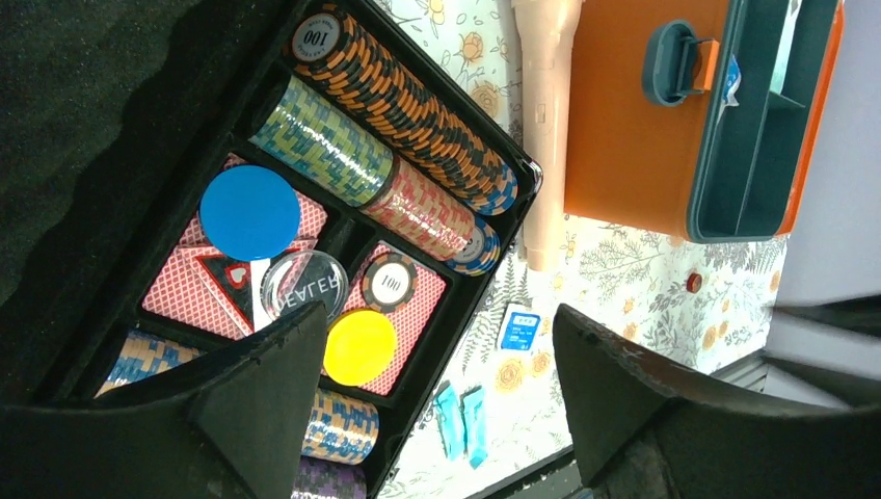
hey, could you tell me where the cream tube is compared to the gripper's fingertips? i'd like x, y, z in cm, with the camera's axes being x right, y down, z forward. (7.4, -13.7, 17.0)
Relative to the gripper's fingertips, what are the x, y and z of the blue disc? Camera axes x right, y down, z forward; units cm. (-9.9, -4.3, 8.2)
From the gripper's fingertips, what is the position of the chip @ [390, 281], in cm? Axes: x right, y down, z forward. (-3.2, -0.1, 13.9)
